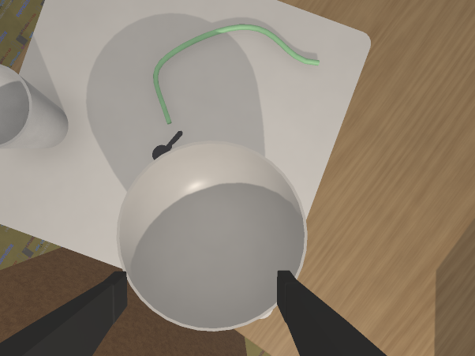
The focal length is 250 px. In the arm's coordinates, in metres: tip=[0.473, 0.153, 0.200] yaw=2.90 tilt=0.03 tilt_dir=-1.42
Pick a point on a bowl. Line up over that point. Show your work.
Bowl: at (211, 234)
Where the gripper would land: (214, 227)
Gap right in the picture ≈ -0.005 m
Gap up in the picture ≈ -0.009 m
Picture right, in the arm's axes = (cos(yaw), sin(yaw)) = (cos(2.90), sin(2.90)) = (-0.971, 0.239)
Picture up, in the arm's axes = (-sin(yaw), cos(yaw)) = (-0.239, -0.971)
Move = gap right * picture right + gap up * picture up = -0.005 * (-0.971, 0.239) + (-0.009) * (-0.239, -0.971) = (0.007, 0.008) m
Goal = tip + move = (0.473, 0.153) + (0.007, 0.008) = (0.480, 0.161) m
Distance to move = sqrt(0.007^2 + 0.008^2) = 0.011 m
Lined up before moving (within 0.02 m)? 0.011 < 0.02, so yes
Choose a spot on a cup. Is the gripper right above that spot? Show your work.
Cup: at (10, 110)
Where the gripper would land: (214, 227)
Gap right in the picture ≈ -0.257 m
Gap up in the picture ≈ 0.152 m
Picture right, in the arm's axes = (cos(yaw), sin(yaw)) = (cos(2.90), sin(2.90)) = (-0.971, 0.239)
Picture up, in the arm's axes = (-sin(yaw), cos(yaw)) = (-0.239, -0.971)
Move = gap right * picture right + gap up * picture up = -0.257 * (-0.971, 0.239) + 0.152 * (-0.239, -0.971) = (0.213, -0.209) m
Goal = tip + move = (0.473, 0.153) + (0.213, -0.209) = (0.686, -0.056) m
Distance to move = sqrt(0.213^2 + (-0.209)^2) = 0.298 m
Lined up (within 0.02 m)? 0.298 >= 0.02, so no
